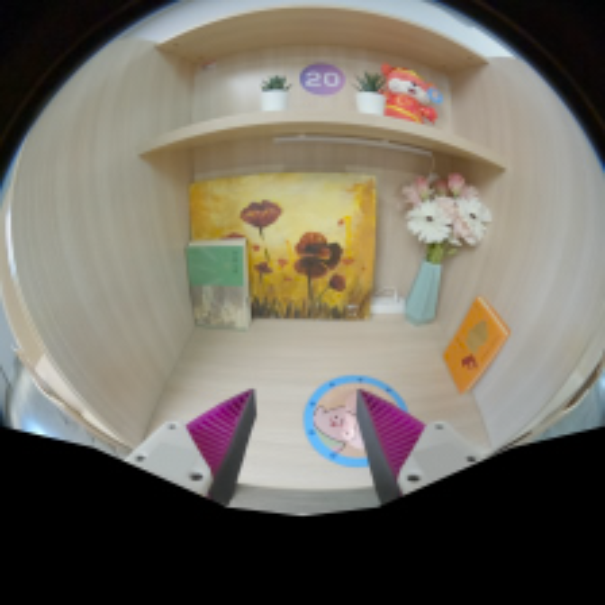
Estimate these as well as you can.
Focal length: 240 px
### How far is the point at (225, 163) from me, looking through this camera (mm)?
536 mm

### Kindly provide the distance between the point at (409, 460) and the point at (247, 374). In mm, please.
492 mm

### Kindly provide the distance between the point at (298, 382) and the point at (193, 371). In mm, please.
260 mm

### For this image, determine the depth of the point at (193, 371). In mm, please.
517 mm

### The point at (122, 236) and the point at (357, 441): distance (mm)?
577 mm

### Tell me how much more distant the point at (298, 382) is than the point at (357, 441). In mm, please.
126 mm

